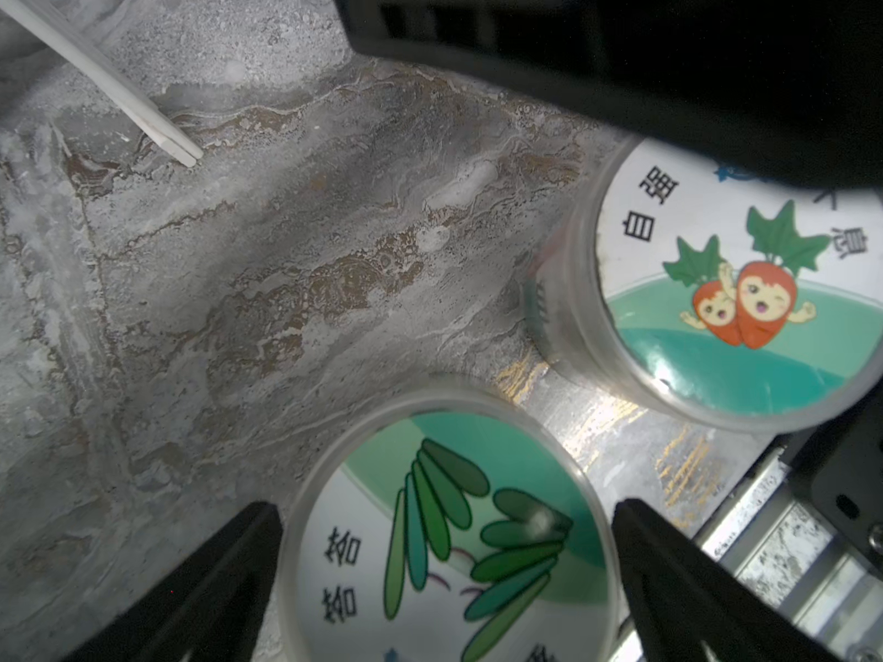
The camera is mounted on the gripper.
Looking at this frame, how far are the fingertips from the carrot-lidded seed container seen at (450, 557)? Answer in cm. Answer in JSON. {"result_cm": 1.3}
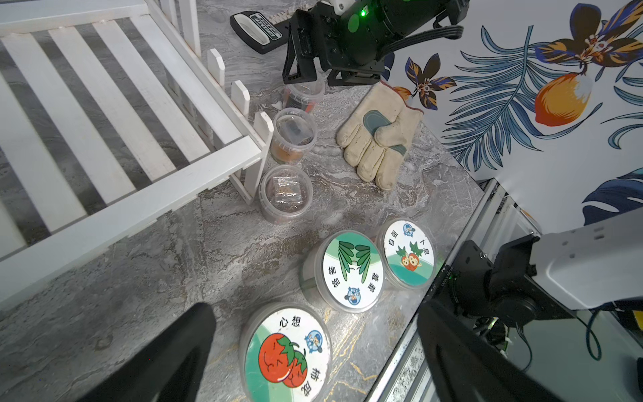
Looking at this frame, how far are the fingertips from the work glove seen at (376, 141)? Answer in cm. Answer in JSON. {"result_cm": 39.0}
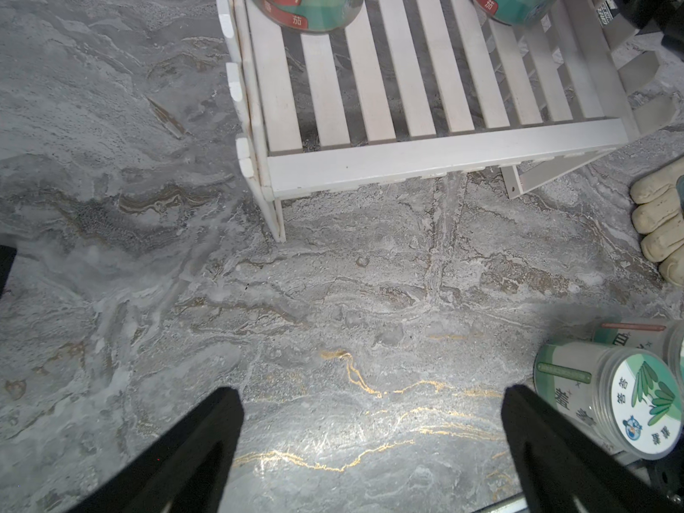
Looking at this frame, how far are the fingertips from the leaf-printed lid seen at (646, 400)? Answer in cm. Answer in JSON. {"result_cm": 29.5}
